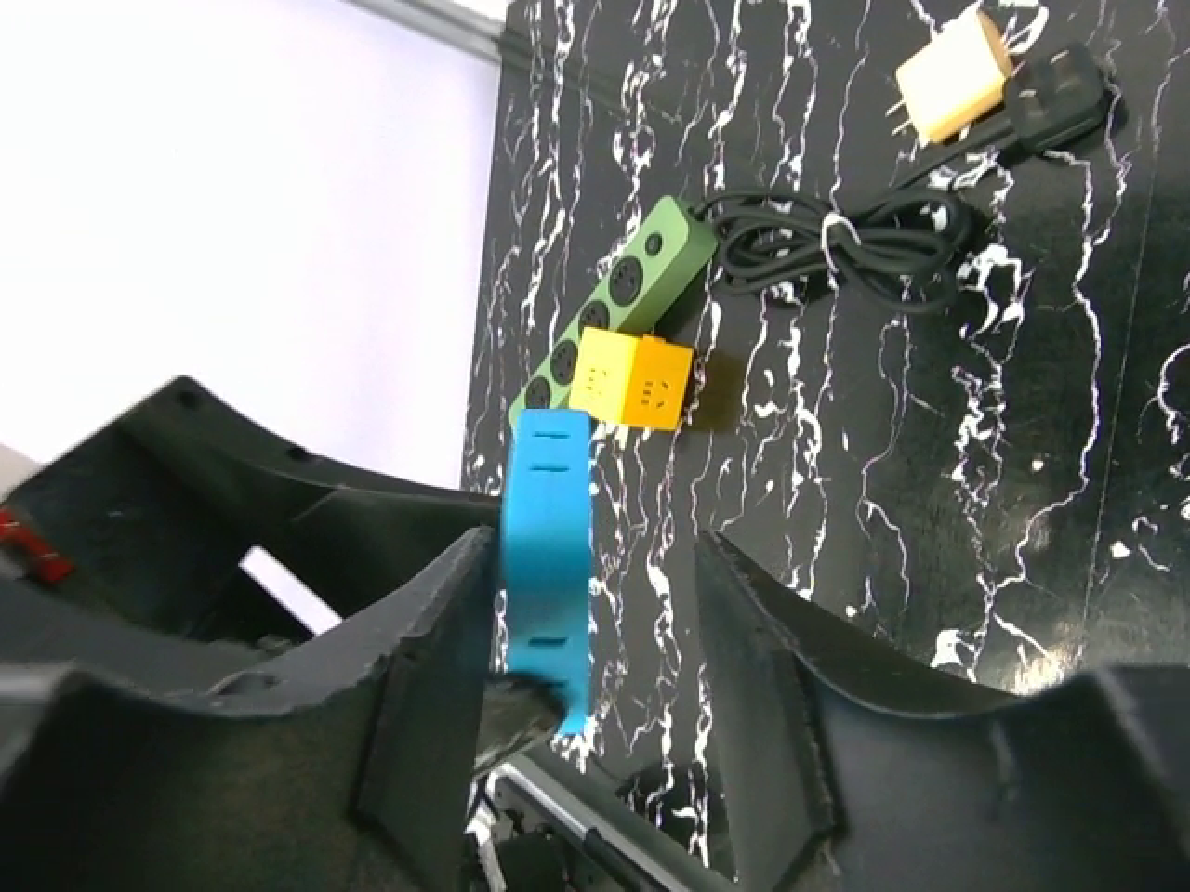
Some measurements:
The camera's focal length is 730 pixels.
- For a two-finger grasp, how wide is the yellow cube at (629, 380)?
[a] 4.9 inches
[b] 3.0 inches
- [b] 3.0 inches
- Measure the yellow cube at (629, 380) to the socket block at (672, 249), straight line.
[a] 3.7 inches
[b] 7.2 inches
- [a] 3.7 inches
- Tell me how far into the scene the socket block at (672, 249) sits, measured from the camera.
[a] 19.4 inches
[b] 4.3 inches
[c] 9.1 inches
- [a] 19.4 inches
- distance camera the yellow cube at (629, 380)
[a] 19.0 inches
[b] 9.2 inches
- [a] 19.0 inches
